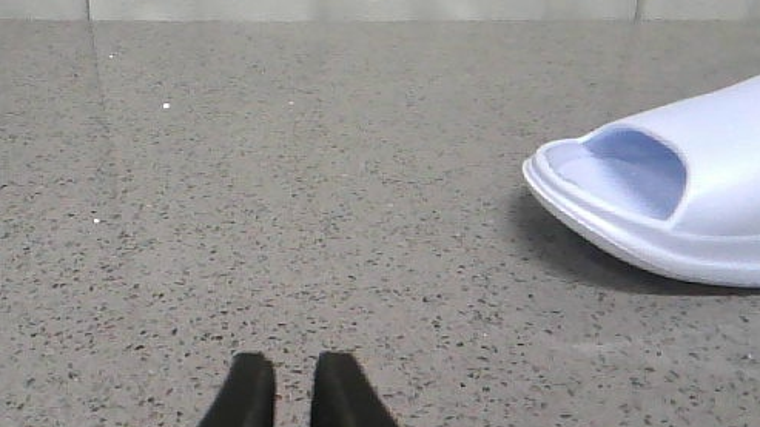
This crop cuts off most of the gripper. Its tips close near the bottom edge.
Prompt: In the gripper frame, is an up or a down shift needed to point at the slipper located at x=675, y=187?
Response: Down.

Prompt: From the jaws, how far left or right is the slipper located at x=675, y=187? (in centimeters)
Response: Right: 14.4 cm.

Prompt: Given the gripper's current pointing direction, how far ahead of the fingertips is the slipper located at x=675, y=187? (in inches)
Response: Approx. 6.6 in.

